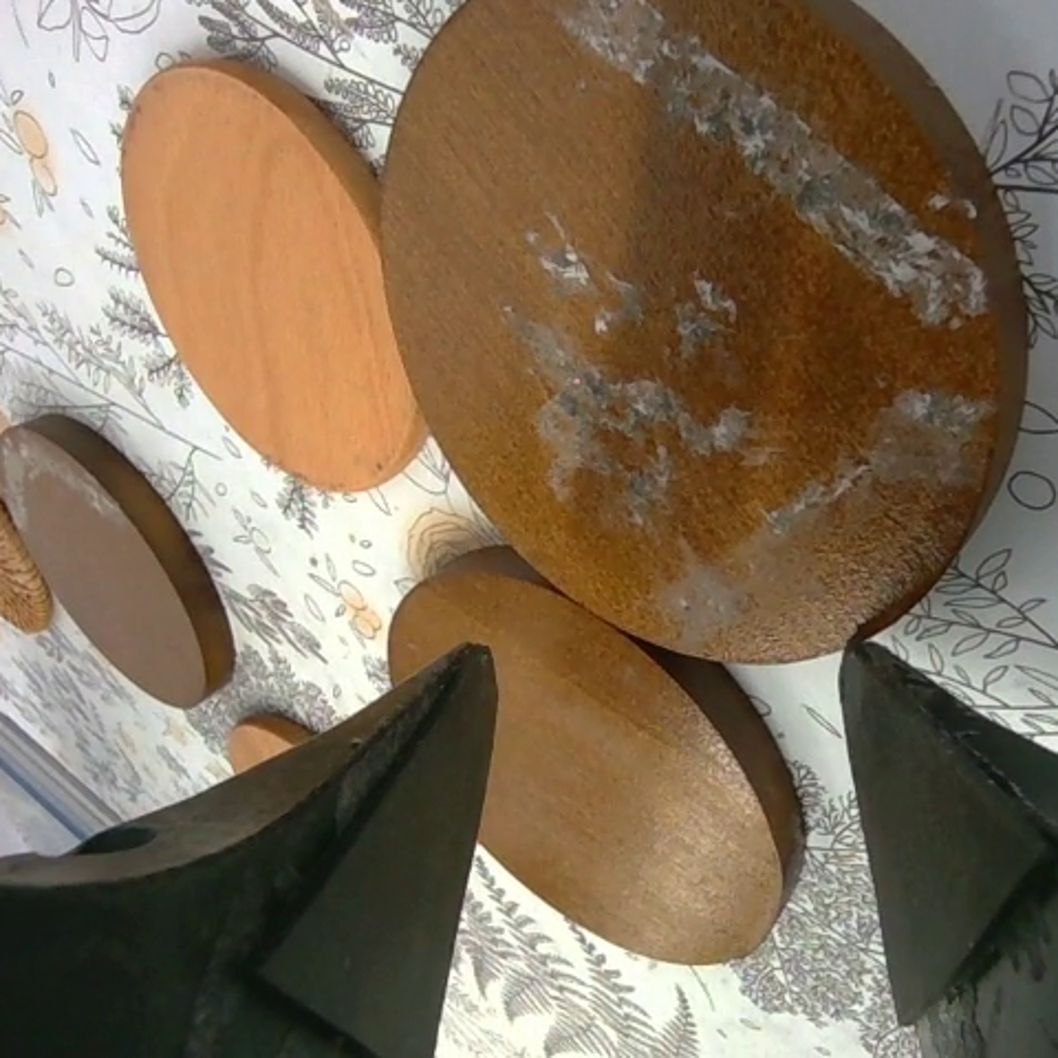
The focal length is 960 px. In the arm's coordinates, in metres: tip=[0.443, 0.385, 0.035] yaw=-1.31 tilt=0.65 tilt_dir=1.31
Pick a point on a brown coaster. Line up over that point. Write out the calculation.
Brown coaster: at (115, 552)
Spot straight below the gripper: (717, 608)
Error right in the picture ≈ -0.223 m
Error up in the picture ≈ -0.068 m (measured parallel to the ground, though from here the point appears above the landing spot)
Picture right, in the arm's axes = (cos(yaw), sin(yaw)) = (cos(-1.31), sin(-1.31)) = (0.258, -0.966)
Picture up, in the arm's axes = (-sin(yaw), cos(yaw)) = (0.966, 0.258)
Move = error right × picture right + error up × picture up = -0.223 × (0.258, -0.966) + (-0.068) × (0.966, 0.258) = (-0.123, 0.198) m
New position = tip + move = (0.443, 0.385) + (-0.123, 0.198) = (0.320, 0.583) m
Distance to move = √((-0.123)² + 0.198²) = 0.233 m
Already lined up (within 0.02 m)? 0.233 ≥ 0.02, so no
